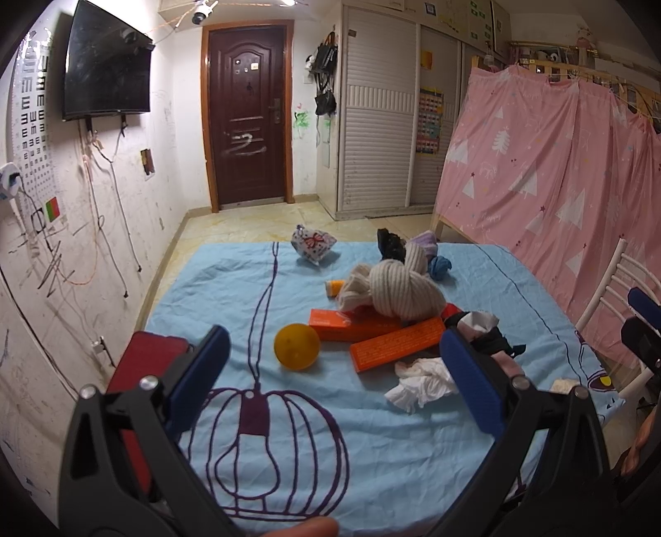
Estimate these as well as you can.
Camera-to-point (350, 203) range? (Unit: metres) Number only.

2.30

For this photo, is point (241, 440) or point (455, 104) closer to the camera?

point (241, 440)

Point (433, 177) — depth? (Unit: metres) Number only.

2.47

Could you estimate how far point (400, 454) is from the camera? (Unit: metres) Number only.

0.15

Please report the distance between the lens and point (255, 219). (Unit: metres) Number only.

2.34

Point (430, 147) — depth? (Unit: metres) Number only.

2.27

